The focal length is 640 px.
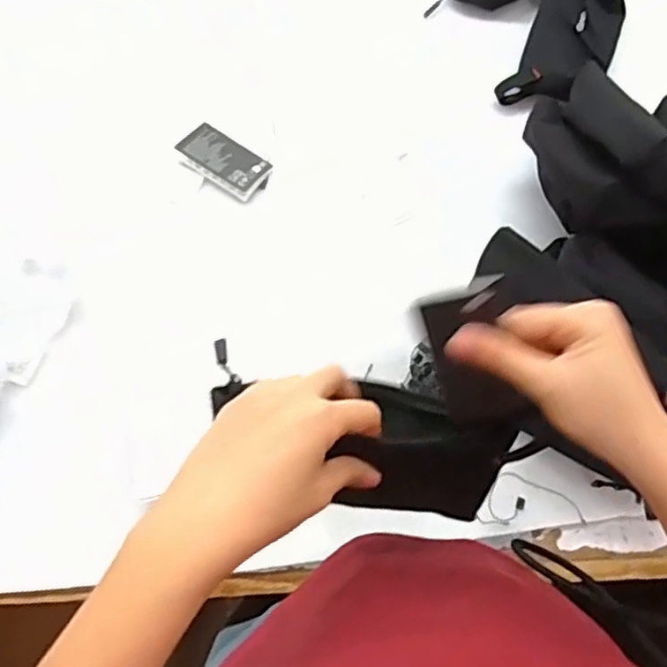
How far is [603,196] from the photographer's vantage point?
18.97 inches

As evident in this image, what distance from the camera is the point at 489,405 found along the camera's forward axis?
0.40m

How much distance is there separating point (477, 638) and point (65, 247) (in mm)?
515

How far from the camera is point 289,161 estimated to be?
0.67 metres

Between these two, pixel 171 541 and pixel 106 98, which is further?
pixel 106 98

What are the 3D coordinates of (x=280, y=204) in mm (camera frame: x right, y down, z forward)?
(-54, -136, 669)

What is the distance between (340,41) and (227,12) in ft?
0.45

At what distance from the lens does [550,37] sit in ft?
2.20

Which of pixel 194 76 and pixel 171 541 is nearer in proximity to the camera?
pixel 171 541

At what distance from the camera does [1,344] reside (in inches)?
24.46

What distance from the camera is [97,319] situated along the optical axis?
643mm

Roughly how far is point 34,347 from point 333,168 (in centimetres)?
33.5

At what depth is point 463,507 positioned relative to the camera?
1.422 ft

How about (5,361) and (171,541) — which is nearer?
(171,541)

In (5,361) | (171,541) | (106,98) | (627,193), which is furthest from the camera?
(106,98)

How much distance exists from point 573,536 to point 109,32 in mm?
714

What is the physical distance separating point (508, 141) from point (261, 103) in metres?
0.27

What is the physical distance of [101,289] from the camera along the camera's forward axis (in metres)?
0.64

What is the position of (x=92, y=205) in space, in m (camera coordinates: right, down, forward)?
(-0.239, -0.130, 0.660)

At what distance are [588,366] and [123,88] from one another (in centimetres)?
58.8

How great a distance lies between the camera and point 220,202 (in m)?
0.67

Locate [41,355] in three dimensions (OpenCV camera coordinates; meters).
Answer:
(-0.270, 0.019, 0.630)

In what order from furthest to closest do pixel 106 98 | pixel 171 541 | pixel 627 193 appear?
pixel 106 98
pixel 627 193
pixel 171 541
